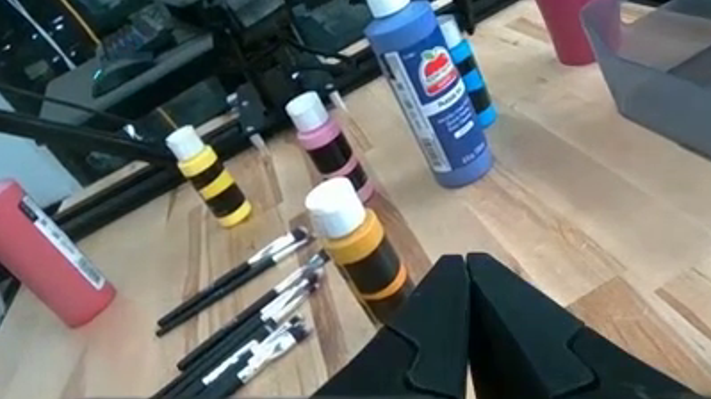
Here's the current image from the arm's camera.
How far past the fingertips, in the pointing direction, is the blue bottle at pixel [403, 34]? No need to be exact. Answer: about 298 mm
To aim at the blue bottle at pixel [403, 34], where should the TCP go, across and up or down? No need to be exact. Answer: 22 mm left, 9 mm up
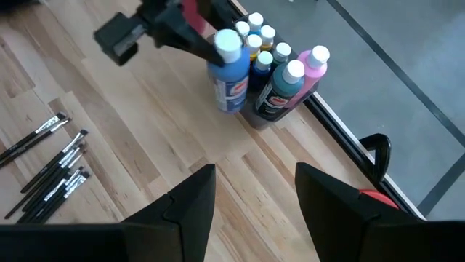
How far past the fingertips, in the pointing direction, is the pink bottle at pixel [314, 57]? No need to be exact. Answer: about 268 mm
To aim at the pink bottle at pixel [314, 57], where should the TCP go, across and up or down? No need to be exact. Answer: 102 mm right, 37 mm up
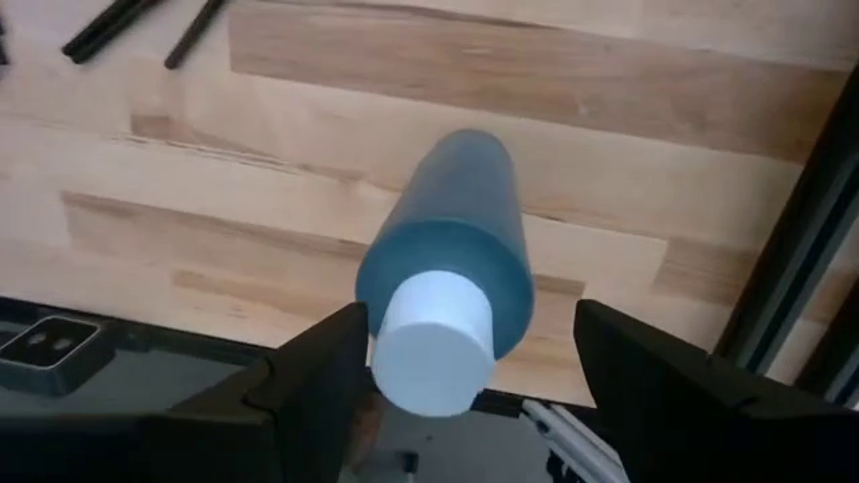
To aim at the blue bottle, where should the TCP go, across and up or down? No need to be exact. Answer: 9 mm left, 13 mm up
